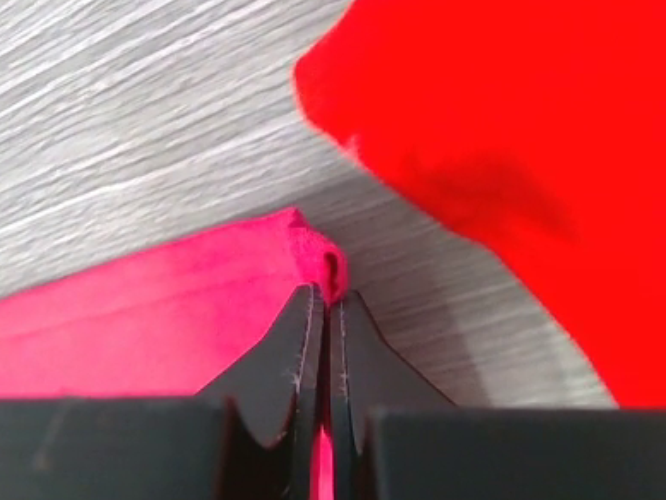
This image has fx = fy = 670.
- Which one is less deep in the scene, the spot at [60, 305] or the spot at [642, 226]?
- the spot at [642, 226]
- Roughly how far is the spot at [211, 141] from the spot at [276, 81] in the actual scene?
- 2.8 centimeters
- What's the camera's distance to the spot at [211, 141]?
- 20.0 centimeters
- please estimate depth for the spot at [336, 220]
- 19.0 centimeters
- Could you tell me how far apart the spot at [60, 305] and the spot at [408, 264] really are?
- 12.8 centimeters
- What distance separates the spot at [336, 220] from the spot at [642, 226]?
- 8.9 centimeters
